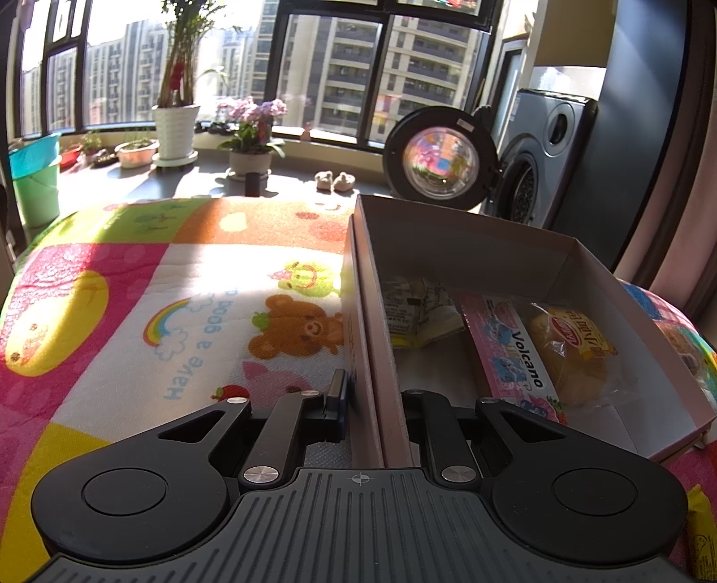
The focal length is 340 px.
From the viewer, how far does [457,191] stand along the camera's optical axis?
1.39m

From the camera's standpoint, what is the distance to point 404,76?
6.080 feet

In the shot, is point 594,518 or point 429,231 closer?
point 594,518

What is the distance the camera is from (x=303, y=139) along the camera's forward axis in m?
2.06

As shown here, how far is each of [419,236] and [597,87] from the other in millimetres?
955

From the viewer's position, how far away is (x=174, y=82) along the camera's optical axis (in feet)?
4.96

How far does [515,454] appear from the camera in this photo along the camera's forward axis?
6.3 cm

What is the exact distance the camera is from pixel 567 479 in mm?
52

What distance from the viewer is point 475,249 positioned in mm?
232

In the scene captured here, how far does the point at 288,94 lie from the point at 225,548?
243.4cm

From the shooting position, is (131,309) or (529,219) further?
(529,219)

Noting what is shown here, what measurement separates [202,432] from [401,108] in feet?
7.70

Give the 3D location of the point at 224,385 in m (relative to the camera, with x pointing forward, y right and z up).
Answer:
(0.156, -0.069, -0.045)

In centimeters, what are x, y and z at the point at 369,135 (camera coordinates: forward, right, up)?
(208.7, 5.2, 108.5)

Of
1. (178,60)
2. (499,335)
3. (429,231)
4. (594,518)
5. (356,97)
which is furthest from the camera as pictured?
(356,97)

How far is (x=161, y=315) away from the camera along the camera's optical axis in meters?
0.20

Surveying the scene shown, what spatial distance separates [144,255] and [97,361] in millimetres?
124

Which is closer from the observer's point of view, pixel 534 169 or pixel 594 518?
pixel 594 518

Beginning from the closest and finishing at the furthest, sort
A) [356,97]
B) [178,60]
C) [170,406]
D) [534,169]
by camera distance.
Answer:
[170,406] < [534,169] < [178,60] < [356,97]

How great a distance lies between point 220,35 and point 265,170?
1.12 meters

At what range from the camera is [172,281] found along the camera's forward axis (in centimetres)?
22.8

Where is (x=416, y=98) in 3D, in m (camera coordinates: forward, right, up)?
(1.953, 0.374, 1.325)

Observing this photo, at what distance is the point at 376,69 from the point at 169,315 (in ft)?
7.08
